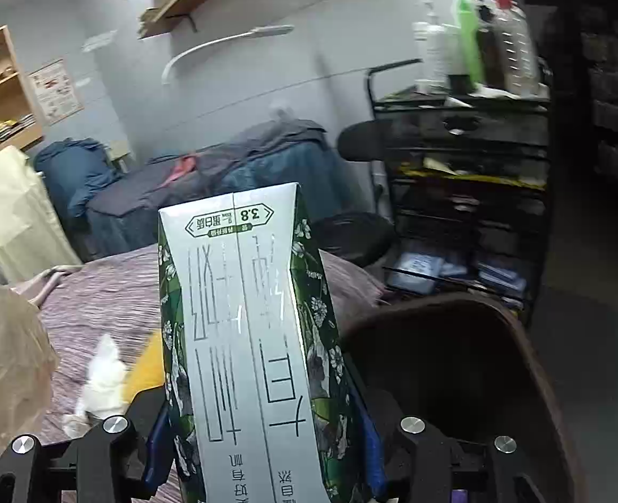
(1) Measured from the camera, is the spot at x=267, y=174 farther than the spot at x=342, y=287?
Options: No | Yes
Solution: Yes
(2) Please tell me the depth of the spot at x=359, y=218 as seen from the camera.
Options: 102 centimeters | 191 centimeters
Solution: 102 centimeters
(3) Can you tell me whether the spot at x=159, y=27 or the spot at x=138, y=452 is closer to the camera?
Options: the spot at x=159, y=27 | the spot at x=138, y=452
Solution: the spot at x=138, y=452
(4) Looking at this photo, what's the depth of the spot at x=330, y=452?
Options: 3 centimeters | 7 centimeters
Solution: 7 centimeters
(5) Give me the depth of the spot at x=117, y=51.
Options: 435 centimeters | 128 centimeters | 192 centimeters | 289 centimeters
Solution: 192 centimeters
(6) I'd like to know the distance between the spot at x=159, y=27 and the spot at x=359, y=218.
Options: 228 centimeters | 148 centimeters
Solution: 148 centimeters
